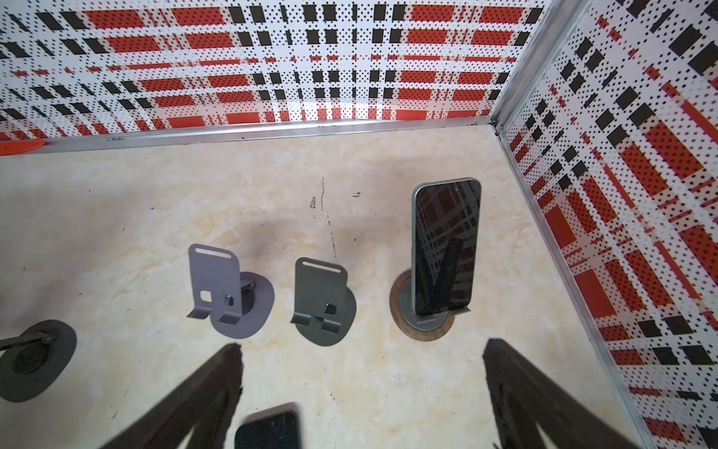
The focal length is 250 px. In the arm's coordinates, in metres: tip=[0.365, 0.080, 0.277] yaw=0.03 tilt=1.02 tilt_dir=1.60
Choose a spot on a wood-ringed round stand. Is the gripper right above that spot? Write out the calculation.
Wood-ringed round stand: pixel (400, 316)
Going straight down, the gripper lands at: (358, 378)
Offset right in the picture ~ 0.058 m
Offset up in the picture ~ 0.068 m
Picture right, in the arm's axes = (cos(yaw), sin(yaw)) = (cos(0.03), sin(0.03)) = (1.000, 0.030)
Picture up, in the arm's axes = (-sin(yaw), cos(yaw)) = (-0.030, 1.000)
Move = offset right * picture right + offset up * picture up = 0.058 * (1.000, 0.030) + 0.068 * (-0.030, 1.000) = (0.056, 0.070) m
Goal = tip + move = (0.365, 0.080) + (0.056, 0.070) = (0.421, 0.150) m
Length of the move = sqrt(0.056**2 + 0.070**2) = 0.090 m
Lined up (within 0.02 m)? 0.090 >= 0.02, so no
